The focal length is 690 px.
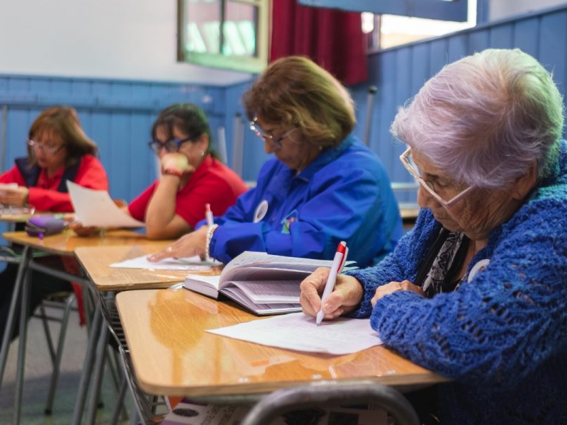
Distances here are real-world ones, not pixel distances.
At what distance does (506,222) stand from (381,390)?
0.36m

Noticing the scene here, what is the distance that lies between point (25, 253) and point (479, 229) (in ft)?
5.99

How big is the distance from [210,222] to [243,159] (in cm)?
392

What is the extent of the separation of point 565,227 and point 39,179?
2983 mm

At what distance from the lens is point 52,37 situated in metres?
5.33

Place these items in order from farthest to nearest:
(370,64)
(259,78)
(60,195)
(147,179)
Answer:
(147,179)
(370,64)
(60,195)
(259,78)

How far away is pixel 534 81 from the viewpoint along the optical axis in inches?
38.7

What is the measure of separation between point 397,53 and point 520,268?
3.28 meters

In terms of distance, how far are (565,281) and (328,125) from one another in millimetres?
1216

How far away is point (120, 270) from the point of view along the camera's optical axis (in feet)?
5.56

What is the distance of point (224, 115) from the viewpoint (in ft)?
19.6

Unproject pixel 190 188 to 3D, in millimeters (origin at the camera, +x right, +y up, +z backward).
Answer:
(-370, 94, -2734)

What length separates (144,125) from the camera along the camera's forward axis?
5.52m

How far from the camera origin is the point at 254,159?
5.72 m

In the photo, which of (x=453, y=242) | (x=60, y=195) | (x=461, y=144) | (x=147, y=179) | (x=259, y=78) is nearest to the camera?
(x=461, y=144)

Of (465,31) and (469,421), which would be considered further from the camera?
(465,31)

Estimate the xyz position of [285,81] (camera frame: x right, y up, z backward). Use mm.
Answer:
(5, 387, -2027)

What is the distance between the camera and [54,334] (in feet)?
13.8

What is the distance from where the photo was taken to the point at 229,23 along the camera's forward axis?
4894mm

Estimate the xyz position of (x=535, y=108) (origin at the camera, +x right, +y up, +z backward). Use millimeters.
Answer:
(357, 147, -976)

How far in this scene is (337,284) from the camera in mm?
1236

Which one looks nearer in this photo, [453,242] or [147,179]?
[453,242]
